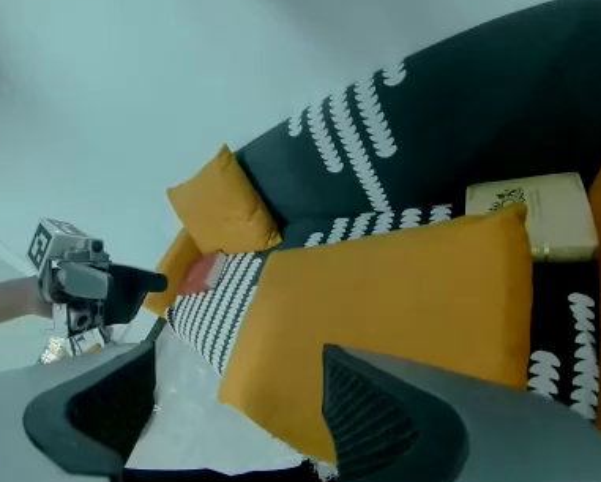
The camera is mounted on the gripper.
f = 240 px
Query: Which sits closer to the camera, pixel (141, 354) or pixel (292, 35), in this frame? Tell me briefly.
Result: Pixel (141, 354) is nearer.
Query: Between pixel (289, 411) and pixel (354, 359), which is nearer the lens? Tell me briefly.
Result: pixel (354, 359)
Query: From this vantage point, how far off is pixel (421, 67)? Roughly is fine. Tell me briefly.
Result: 0.36 metres or so.
